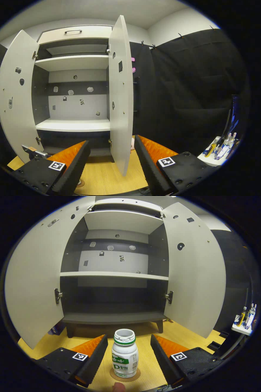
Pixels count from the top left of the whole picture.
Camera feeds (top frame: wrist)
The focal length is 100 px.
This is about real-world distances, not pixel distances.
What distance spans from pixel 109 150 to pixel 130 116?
48.0 cm

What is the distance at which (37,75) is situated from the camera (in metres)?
0.359

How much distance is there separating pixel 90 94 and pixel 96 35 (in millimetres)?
514

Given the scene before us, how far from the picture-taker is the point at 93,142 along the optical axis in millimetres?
615

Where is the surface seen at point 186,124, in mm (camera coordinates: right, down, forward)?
(610, 295, 844)

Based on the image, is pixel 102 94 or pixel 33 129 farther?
pixel 102 94

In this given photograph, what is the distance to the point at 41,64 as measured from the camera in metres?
0.350

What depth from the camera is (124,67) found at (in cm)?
26.2

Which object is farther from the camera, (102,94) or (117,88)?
(102,94)

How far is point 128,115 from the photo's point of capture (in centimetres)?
24.9

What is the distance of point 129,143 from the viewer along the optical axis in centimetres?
25.4

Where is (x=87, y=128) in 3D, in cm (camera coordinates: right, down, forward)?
(-23.7, 20.5, 48.1)

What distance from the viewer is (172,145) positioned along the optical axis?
3.062 ft

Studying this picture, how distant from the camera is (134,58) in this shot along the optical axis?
1.038 m

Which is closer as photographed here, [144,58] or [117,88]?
[117,88]

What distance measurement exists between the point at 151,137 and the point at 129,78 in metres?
1.116

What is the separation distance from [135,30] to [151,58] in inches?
41.77
